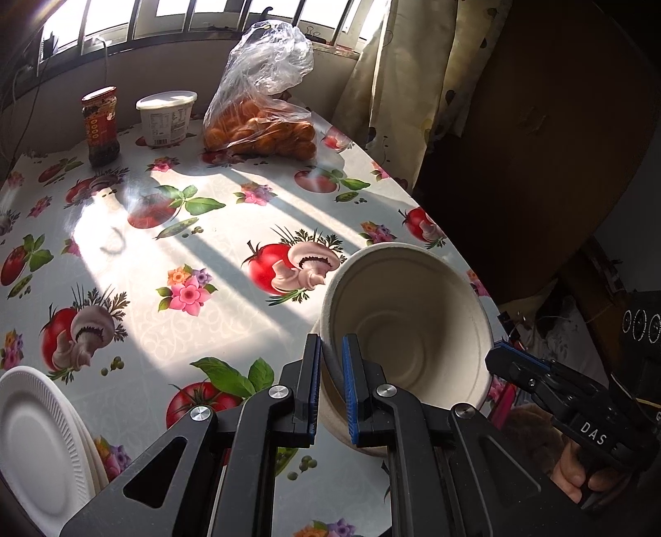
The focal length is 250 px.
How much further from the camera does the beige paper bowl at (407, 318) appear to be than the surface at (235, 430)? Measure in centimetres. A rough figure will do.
13 cm
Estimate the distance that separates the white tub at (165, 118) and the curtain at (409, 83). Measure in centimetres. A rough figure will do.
52 cm
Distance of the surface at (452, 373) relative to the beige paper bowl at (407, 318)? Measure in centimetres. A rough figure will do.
6 cm
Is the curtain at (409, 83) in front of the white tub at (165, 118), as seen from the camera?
no
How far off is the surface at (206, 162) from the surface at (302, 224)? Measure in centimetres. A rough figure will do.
20 cm
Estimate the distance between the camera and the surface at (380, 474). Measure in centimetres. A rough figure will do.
16 cm
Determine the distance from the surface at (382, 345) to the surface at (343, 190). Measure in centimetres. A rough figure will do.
28 cm
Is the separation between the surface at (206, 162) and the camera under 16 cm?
no
